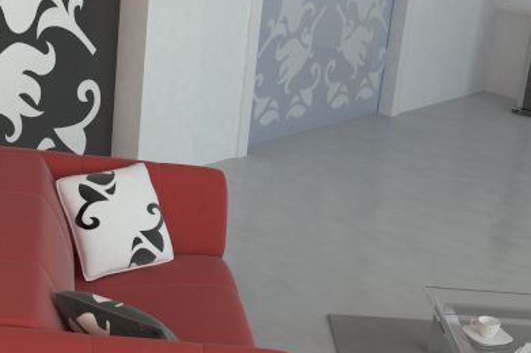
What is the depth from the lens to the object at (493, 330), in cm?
435.9
